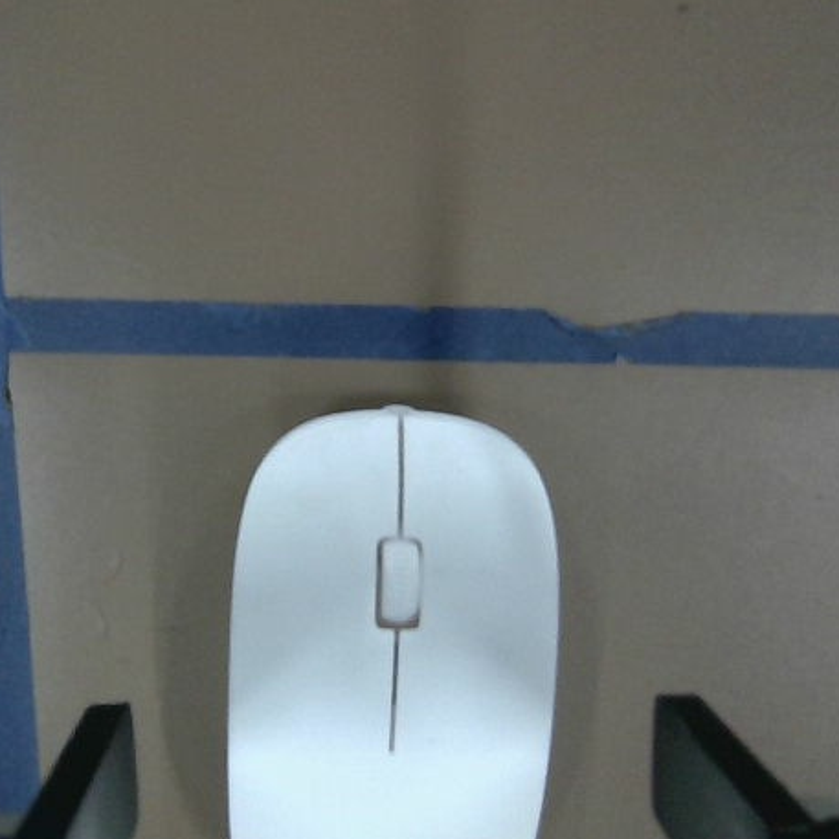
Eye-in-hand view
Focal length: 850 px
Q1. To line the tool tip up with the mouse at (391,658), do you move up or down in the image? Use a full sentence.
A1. In my own camera frame, to point at the mouse at (391,658) I have to go up.

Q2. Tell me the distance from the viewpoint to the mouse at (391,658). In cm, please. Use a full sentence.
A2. The distance between the lens and the mouse at (391,658) is 15 cm.

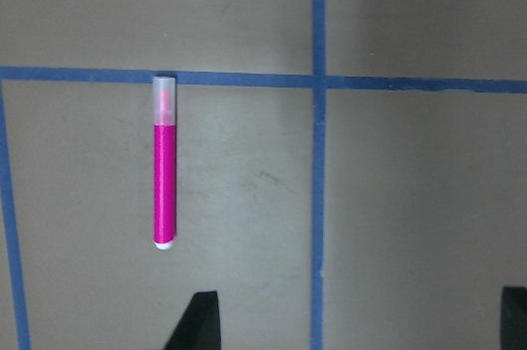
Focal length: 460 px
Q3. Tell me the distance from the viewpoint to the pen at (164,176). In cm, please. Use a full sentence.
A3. The distance between the lens and the pen at (164,176) is 36 cm.

